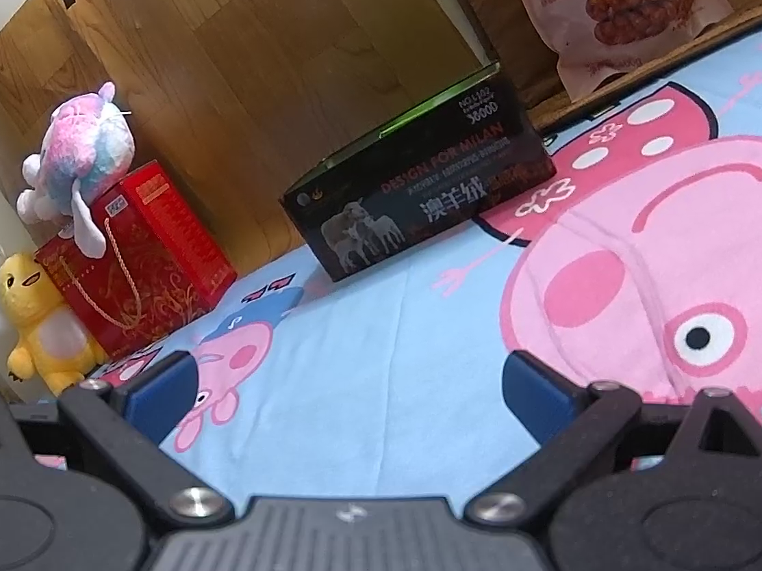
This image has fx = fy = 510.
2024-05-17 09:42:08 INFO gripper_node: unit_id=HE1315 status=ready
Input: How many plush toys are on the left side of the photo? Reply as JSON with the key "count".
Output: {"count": 2}
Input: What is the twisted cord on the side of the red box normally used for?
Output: It is normally used as a handle for carrying the box.
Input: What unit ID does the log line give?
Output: HE1315
Input: Is the black box at x=423, y=201 more than 20 cm in width? (yes/no)
Output: no
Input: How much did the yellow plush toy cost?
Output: I can't tell the yellow plush toy's price from the photo.
